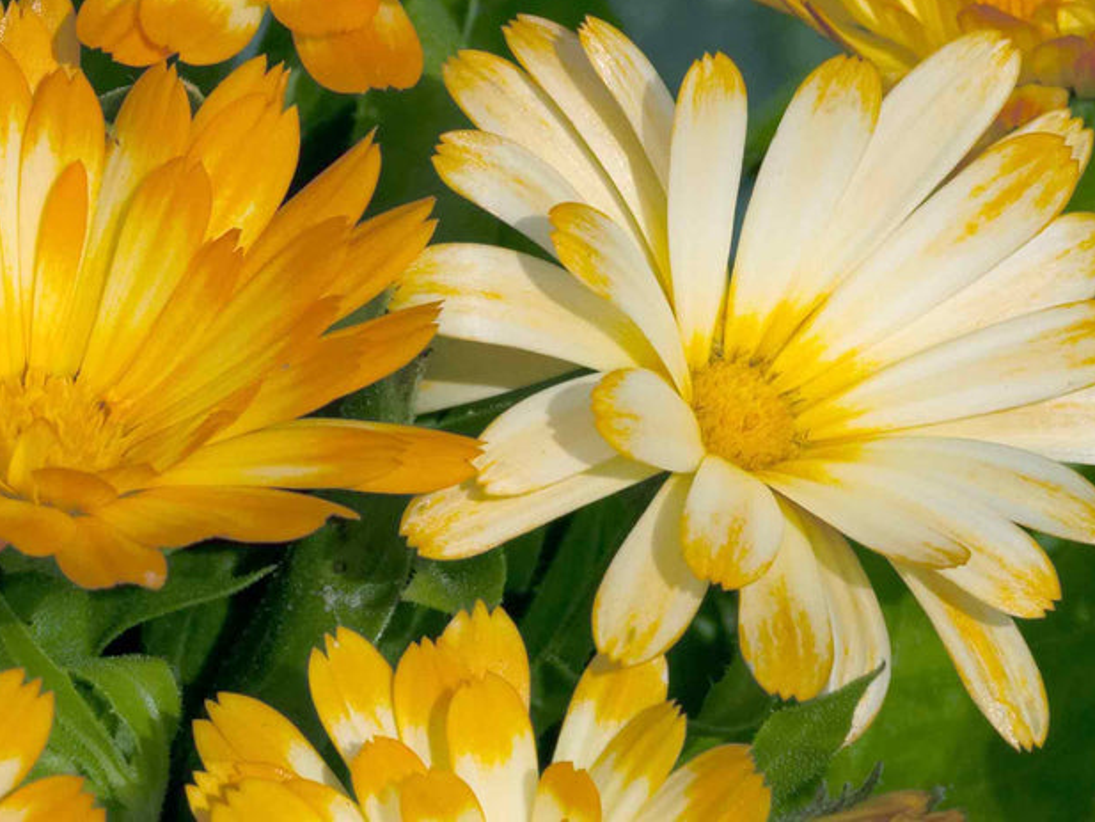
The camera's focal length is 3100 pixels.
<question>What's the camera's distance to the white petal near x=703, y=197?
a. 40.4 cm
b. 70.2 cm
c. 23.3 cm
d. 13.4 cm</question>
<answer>c</answer>
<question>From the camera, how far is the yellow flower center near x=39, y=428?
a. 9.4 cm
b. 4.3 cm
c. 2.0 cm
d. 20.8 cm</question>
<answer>d</answer>
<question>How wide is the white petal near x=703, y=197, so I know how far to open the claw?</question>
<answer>0.5 cm</answer>
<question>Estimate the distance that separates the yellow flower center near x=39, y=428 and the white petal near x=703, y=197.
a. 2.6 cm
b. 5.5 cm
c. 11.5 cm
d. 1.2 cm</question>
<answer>b</answer>
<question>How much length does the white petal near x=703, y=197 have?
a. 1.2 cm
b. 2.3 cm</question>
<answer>b</answer>
